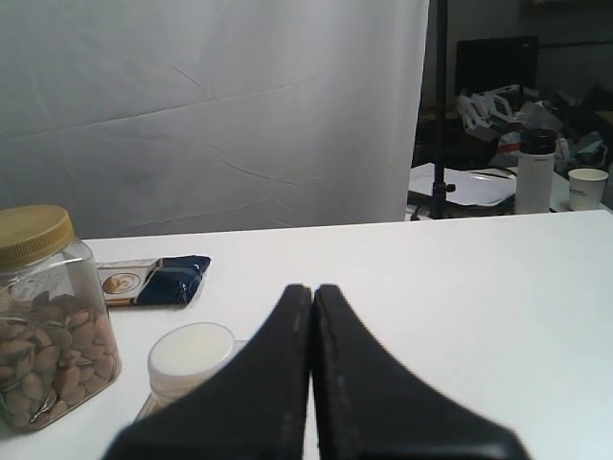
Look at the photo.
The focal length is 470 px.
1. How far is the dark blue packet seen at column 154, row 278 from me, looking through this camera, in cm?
56.4cm
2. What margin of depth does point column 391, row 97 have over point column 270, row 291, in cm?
44.3cm
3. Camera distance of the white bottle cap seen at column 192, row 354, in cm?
21.2cm
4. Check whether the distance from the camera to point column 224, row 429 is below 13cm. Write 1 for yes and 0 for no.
1
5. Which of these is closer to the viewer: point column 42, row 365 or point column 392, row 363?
point column 392, row 363
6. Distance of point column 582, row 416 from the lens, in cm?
36.0cm
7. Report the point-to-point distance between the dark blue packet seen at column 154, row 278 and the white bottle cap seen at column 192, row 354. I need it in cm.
37.6cm
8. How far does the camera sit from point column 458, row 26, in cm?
285.2cm
